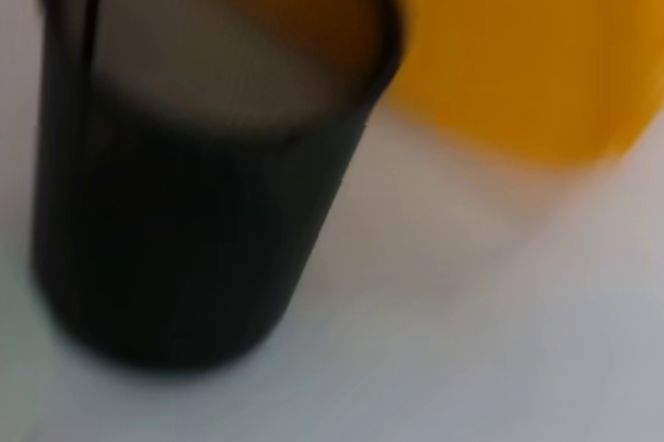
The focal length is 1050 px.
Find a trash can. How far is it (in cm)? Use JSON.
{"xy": [226, 35], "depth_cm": 28.3}
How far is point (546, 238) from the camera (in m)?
0.329
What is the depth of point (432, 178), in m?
0.334
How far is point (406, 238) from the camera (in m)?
0.320
